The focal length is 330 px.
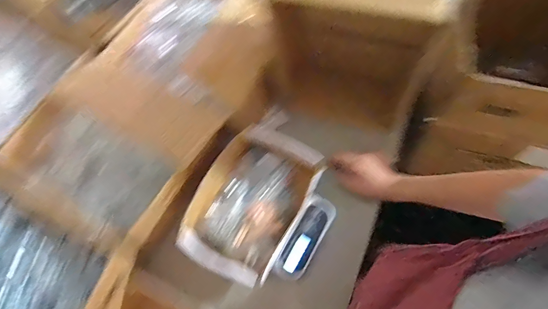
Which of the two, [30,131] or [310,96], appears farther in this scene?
[310,96]

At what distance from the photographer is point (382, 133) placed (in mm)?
768

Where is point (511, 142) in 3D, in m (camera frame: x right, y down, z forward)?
(0.486, -0.025, 0.655)

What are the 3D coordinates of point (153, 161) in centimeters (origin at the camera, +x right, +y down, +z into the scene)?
(-23.4, 1.4, 64.8)

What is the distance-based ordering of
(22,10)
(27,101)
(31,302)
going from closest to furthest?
1. (31,302)
2. (27,101)
3. (22,10)

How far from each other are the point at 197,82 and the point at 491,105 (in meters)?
0.550

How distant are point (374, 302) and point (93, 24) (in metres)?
0.890

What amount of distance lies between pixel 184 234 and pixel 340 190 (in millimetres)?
324

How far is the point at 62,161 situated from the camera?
1.971ft

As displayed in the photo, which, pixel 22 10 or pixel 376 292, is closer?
pixel 376 292

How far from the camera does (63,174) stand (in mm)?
598

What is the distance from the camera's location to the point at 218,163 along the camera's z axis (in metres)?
0.597

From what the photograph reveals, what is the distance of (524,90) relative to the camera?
0.513 metres

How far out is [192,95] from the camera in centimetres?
67.0

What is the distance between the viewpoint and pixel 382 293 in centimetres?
34.5

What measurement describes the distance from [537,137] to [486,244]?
0.488 m

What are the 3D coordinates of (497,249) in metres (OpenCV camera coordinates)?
(0.181, 0.077, 0.259)

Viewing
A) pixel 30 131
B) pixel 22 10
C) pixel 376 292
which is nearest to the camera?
pixel 376 292

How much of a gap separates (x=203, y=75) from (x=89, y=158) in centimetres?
26.4

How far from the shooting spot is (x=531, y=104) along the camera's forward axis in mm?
535

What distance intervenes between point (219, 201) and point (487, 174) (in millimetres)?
427

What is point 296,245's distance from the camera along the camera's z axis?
59.0cm

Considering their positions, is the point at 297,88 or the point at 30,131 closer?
the point at 30,131
